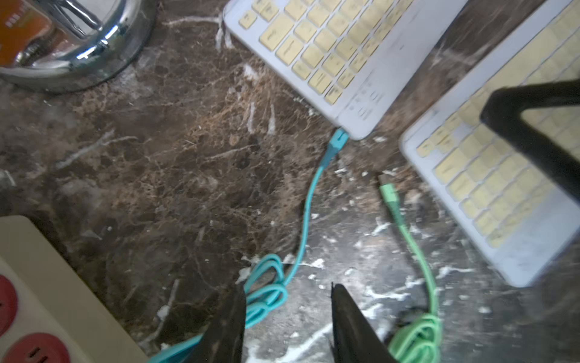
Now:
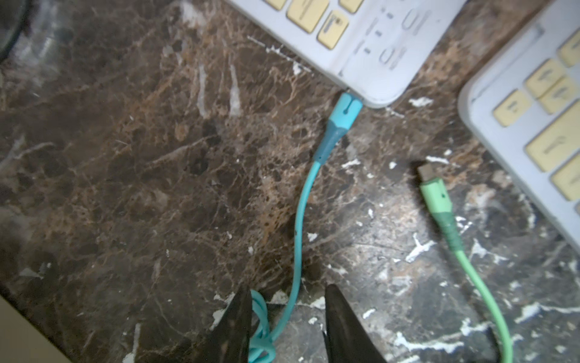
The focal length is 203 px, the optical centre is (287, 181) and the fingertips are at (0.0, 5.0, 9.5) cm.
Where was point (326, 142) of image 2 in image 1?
[327, 156]
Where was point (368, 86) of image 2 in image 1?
[351, 127]
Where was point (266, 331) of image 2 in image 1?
[281, 280]
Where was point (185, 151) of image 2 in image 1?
[234, 153]
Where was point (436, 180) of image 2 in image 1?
[388, 183]
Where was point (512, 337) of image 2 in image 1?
[435, 289]
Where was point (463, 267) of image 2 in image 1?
[406, 240]
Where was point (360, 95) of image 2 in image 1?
[347, 131]
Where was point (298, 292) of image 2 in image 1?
[303, 255]
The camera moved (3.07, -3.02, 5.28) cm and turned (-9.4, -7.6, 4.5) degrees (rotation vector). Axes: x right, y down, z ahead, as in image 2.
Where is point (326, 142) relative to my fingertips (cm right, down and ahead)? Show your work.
Match in image 1: (327, 156)
Lens distortion: small
Without the rotation = (327, 156) rotated by (9.4, 7.6, -4.5) degrees = (354, 115)
Parallax in x = 354 - 326 = 28 px
Pixels from centre = 354 - 287 = 67 px
Depth = (focal length * move right - pixels from centre * move ahead) / parallax = (203 * 3.07 - 67 * 5.28) / 28 = (623.21 - 353.76) / 28 = 269.45 / 28 = 9.6 cm
Right of the camera ~ 1.9 cm
Down from the camera ~ -1.7 cm
Offset = (right, down, depth) - fingertips = (1.9, -1.7, 9.6) - (0.0, 5.0, 9.5) = (1.9, -6.7, 0.1) cm
If I closed now, would that point be between the fingertips? no
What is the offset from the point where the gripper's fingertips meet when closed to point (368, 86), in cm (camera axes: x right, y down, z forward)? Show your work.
Match in image 1: (351, 127)
Lens distortion: small
Without the rotation = (351, 127) rotated by (9.4, 7.6, -4.5) degrees = (381, 78)
Parallax in x = 381 - 368 = 13 px
Pixels from centre = 381 - 287 = 94 px
Depth = (focal length * move right - pixels from centre * move ahead) / parallax = (203 * 3.07 - 94 * 5.28) / 13 = (623.21 - 496.32) / 13 = 126.89 / 13 = 9.8 cm
Right of the camera ~ 3.9 cm
Down from the camera ~ -4.3 cm
Offset = (right, down, depth) - fingertips = (3.9, -4.3, 9.8) - (0.0, 5.0, 9.5) = (3.9, -9.3, 0.3) cm
If I closed now, would that point be between the fingertips? no
